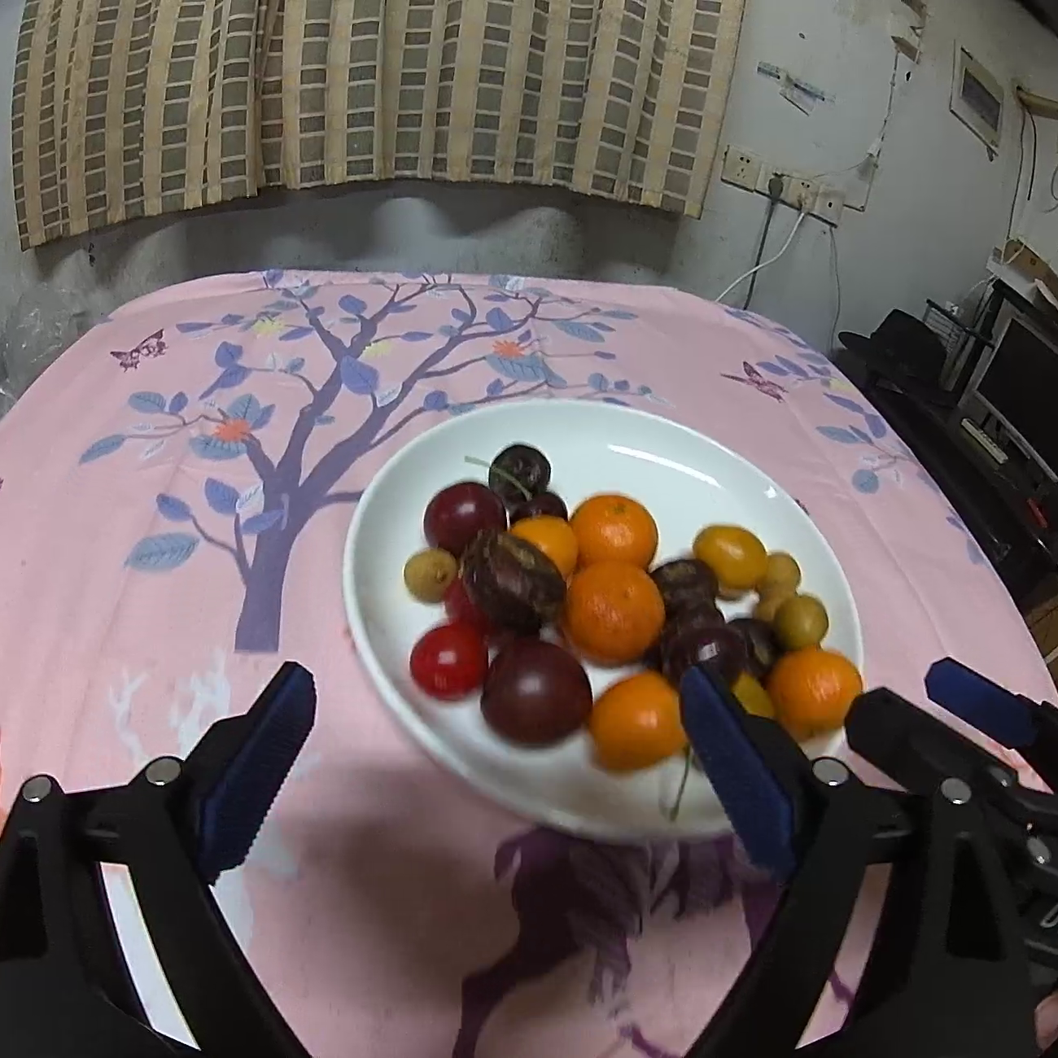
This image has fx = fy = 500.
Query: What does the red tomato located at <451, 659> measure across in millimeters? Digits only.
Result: 29
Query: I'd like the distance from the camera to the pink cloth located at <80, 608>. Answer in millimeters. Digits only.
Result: 194
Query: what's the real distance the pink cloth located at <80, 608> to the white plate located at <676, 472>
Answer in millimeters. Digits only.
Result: 359
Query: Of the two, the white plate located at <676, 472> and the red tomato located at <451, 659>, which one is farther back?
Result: white plate
